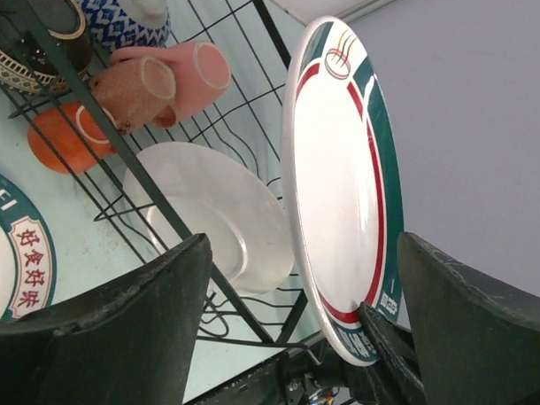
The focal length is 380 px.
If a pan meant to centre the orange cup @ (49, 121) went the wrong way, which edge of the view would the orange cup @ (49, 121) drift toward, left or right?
Left.

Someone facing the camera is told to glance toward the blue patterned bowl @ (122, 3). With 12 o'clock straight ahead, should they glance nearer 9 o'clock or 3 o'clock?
3 o'clock.

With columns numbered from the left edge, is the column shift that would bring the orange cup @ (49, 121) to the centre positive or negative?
Positive.

